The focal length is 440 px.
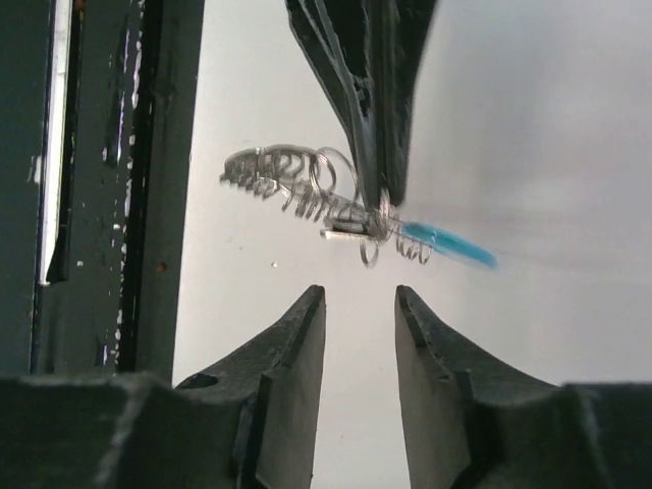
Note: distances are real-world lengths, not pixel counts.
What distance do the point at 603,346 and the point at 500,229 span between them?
14.5 centimetres

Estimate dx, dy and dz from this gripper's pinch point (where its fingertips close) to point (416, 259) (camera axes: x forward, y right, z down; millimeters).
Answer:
(204, 62, -5)

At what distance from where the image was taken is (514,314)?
36.0cm

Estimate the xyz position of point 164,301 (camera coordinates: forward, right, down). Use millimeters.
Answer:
(358, -127, 45)

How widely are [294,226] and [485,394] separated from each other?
288mm

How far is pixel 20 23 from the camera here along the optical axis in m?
0.323

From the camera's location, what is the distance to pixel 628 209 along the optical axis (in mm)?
354

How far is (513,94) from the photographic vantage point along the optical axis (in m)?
0.341

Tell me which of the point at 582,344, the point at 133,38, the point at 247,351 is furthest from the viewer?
the point at 582,344

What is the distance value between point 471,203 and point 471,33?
5.28 inches

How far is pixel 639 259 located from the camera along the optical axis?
358 millimetres

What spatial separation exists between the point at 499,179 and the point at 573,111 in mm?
84

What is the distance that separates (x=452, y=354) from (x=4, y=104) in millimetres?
369

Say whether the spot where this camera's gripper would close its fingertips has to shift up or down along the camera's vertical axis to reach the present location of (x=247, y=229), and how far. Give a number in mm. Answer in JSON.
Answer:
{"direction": "up", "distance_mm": 29}

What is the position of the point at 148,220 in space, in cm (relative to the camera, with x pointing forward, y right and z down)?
(35.2, -13.7, -1.9)

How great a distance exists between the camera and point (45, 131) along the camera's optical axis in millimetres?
331

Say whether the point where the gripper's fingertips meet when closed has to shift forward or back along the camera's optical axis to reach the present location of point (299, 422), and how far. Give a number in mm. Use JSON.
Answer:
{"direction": "back", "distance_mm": 66}

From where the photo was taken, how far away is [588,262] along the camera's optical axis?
0.357 metres

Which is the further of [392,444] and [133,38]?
[392,444]

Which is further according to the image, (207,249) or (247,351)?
(207,249)

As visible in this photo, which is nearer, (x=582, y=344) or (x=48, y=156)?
(x=48, y=156)

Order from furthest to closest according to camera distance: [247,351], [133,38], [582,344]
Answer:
[582,344] > [133,38] > [247,351]

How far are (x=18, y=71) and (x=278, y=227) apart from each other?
8.30 inches

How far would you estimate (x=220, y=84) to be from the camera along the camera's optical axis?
1.101ft

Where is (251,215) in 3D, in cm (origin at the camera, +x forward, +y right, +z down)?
(34.5, -5.7, -2.2)

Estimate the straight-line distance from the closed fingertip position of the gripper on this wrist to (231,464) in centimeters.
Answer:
9.8

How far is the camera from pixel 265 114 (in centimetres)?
33.8
